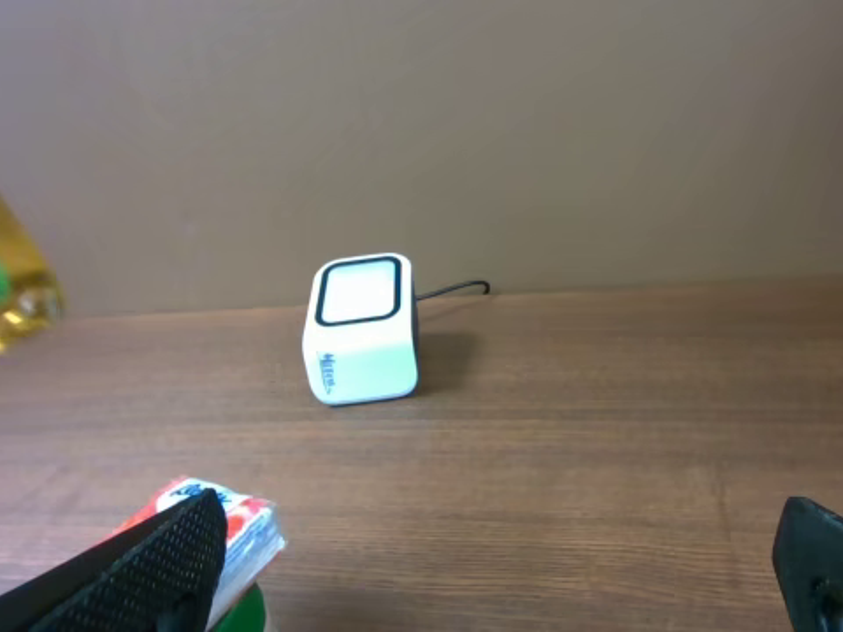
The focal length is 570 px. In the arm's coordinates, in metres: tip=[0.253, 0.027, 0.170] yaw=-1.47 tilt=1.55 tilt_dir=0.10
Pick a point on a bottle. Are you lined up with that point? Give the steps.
Bottle: pixel (4, 301)
Where the gripper would land if lowered straight down: below the image
Gap right in the image ≈ -0.218 m
Gap up in the image ≈ 0.151 m
Image right, in the arm's axes = (cos(yaw), sin(yaw)) = (cos(-1.47), sin(-1.47)) = (0.101, -0.995)
Image up, in the arm's axes = (-sin(yaw), cos(yaw)) = (0.995, 0.101)
Move = gap right · image right + gap up · image up = -0.218 · (0.101, -0.995) + 0.151 · (0.995, 0.101) = (0.128, 0.232) m
Target = tip + move = (0.253, 0.027) + (0.128, 0.232) = (0.381, 0.259) m
Distance to move = √(0.128² + 0.232²) = 0.265 m
Lined up (within 0.02 m)? 0.265 ≥ 0.02, so no
